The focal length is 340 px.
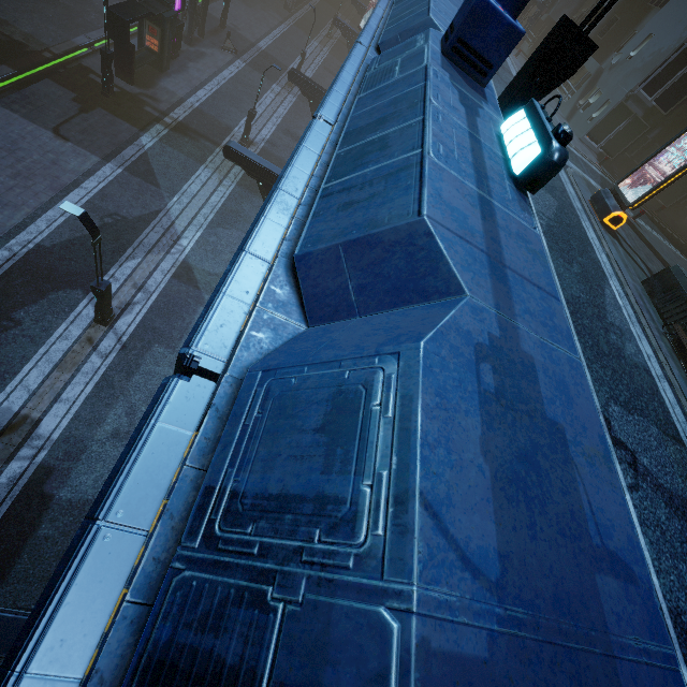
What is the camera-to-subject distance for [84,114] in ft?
63.7

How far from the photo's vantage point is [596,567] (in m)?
1.29

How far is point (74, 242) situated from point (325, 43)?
44.8m

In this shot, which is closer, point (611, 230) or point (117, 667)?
point (117, 667)

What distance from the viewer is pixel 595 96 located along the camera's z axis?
22.1 m

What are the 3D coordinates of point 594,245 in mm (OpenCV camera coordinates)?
(8186, -3208, 11219)

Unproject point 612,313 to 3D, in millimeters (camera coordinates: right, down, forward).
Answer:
(6892, -757, 8805)

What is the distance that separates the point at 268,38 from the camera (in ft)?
119

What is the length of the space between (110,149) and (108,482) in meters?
23.2

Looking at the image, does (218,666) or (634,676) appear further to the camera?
(634,676)

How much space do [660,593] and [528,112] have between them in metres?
6.08

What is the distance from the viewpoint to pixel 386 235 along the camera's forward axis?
83.0 inches

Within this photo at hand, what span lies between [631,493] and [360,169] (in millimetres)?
6146

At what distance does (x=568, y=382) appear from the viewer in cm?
187

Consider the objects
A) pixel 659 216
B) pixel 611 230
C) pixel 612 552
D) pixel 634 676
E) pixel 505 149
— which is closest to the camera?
pixel 634 676

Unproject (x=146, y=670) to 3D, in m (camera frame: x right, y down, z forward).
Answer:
(-0.62, 1.03, 1.08)

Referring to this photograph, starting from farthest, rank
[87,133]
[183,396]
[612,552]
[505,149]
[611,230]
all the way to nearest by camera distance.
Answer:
[87,133]
[611,230]
[505,149]
[183,396]
[612,552]

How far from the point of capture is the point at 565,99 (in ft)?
84.0

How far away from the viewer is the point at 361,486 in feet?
3.81

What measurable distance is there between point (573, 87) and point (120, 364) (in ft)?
110

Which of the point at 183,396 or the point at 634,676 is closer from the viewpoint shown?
the point at 634,676

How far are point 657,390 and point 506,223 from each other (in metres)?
8.03

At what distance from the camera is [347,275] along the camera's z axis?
7.16 feet
